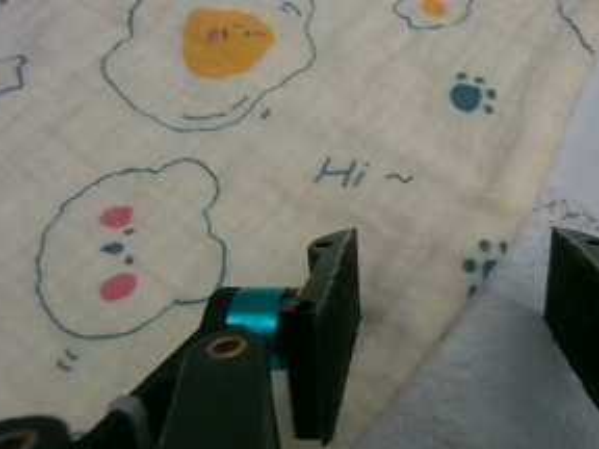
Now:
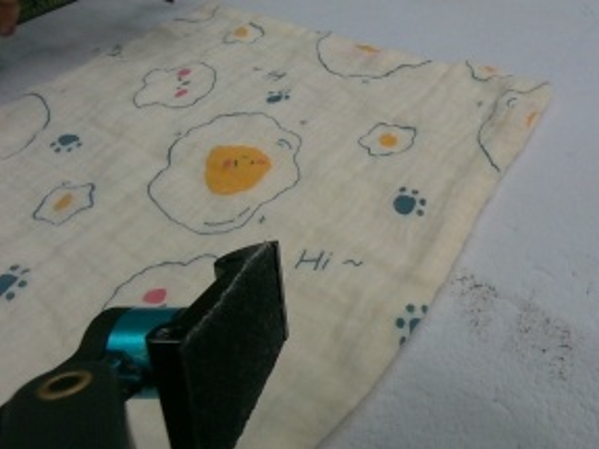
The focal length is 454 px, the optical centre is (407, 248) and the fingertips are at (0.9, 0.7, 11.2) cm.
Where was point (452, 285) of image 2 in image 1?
[537, 213]
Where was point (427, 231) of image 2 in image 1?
[501, 136]
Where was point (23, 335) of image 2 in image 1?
out of view
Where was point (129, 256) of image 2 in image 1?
[79, 159]
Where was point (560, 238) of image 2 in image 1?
out of view
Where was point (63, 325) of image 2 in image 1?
out of view
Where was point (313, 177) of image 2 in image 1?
[333, 56]
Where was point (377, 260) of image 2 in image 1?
[434, 176]
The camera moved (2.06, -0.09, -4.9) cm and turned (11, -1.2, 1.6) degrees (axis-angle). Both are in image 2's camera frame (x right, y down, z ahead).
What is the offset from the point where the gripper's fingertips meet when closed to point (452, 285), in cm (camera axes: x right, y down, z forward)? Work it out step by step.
In image 1: (537, 213)
Lens distortion: small
With the camera's turn undone = (537, 213) rotated by (-11, 1.2, -1.6) degrees = (548, 297)
Disparity in x = 548 - 452 = 96 px
Pixels from centre = 548 - 407 = 141 px
Depth = (focal length * move right - pixels from centre * move ahead) / disparity = (454 * 2.06 - 141 * (-4.9)) / 96 = (935.24 - (-690.9)) / 96 = 1626.14 / 96 = 16.9 cm
Right of the camera = (x - centre x) * depth / focal length = (452 - 407) * 16.9 / 454 = 1.7 cm
Down from the camera = (y - centre y) * depth / focal length = (285 - 248) * 16.9 / 454 = 1.4 cm
From the fingertips = (right, down, depth) - fingertips = (1.7, 1.4, 16.9) - (0.9, 0.7, 11.2) = (0.8, 0.7, 5.7) cm
Between the fingers? no
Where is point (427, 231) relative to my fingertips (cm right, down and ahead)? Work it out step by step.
In image 1: (501, 136)
Lens distortion: small
With the camera's turn undone = (501, 136) rotated by (-11, 1.2, -1.6) degrees = (506, 222)
Disparity in x = 506 - 427 = 79 px
Pixels from centre = 506 - 407 = 99 px
Depth = (focal length * move right - pixels from centre * move ahead) / disparity = (454 * 2.06 - 99 * (-4.9)) / 79 = (935.24 - (-485.1)) / 79 = 1420.34 / 79 = 18.0 cm
Right of the camera = (x - centre x) * depth / focal length = (427 - 407) * 18.0 / 454 = 0.8 cm
Down from the camera = (y - centre y) * depth / focal length = (231 - 248) * 18.0 / 454 = -0.7 cm
From the fingertips = (right, down, depth) - fingertips = (0.8, -0.7, 18.0) - (0.9, 0.7, 11.2) = (-0.1, -1.4, 6.8) cm
Between the fingers? no
